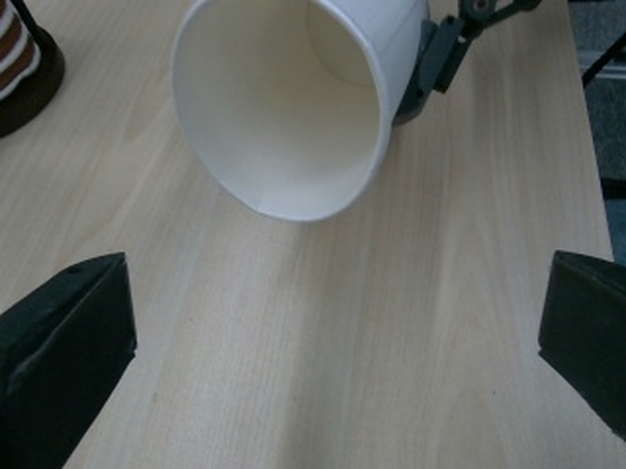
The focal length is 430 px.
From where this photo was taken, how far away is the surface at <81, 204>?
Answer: It's about 22.4 cm away.
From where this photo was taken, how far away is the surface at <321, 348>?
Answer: It's about 18.1 cm away.
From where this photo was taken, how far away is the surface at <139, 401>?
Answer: It's about 17.5 cm away.
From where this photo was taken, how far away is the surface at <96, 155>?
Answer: It's about 24.0 cm away.
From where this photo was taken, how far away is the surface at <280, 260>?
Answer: It's about 20.2 cm away.
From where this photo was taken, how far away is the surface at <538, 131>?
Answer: It's about 22.8 cm away.
